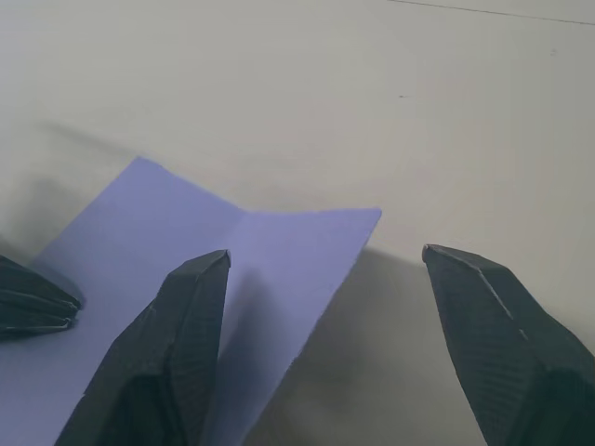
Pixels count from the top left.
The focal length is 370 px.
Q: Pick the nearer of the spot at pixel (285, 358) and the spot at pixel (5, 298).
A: The spot at pixel (285, 358).
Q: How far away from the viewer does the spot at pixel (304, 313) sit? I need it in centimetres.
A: About 8.8 cm.
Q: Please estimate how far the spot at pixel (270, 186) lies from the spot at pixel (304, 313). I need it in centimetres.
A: About 7.1 cm.
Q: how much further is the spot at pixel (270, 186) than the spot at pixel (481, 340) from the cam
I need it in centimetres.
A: About 7.7 cm.
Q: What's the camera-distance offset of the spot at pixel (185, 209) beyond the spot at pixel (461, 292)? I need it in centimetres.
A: About 6.3 cm.
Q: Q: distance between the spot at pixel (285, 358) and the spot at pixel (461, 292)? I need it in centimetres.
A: About 4.1 cm.
